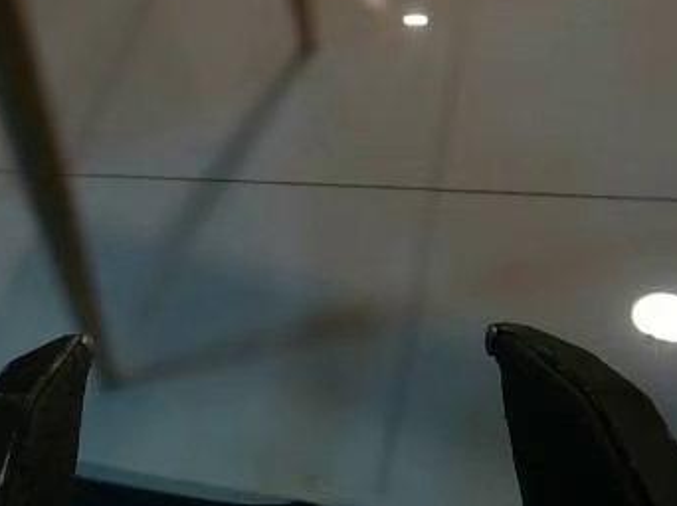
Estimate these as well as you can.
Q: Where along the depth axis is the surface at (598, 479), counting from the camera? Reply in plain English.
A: Along the camera's viewing axis, the surface at (598, 479) is 8.5 centimetres out.
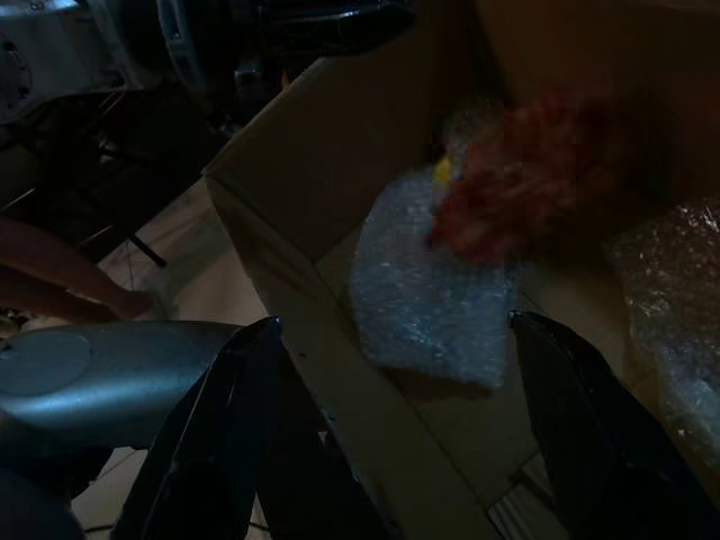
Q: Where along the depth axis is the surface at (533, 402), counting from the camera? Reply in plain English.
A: Along the camera's viewing axis, the surface at (533, 402) is 9.8 centimetres out.
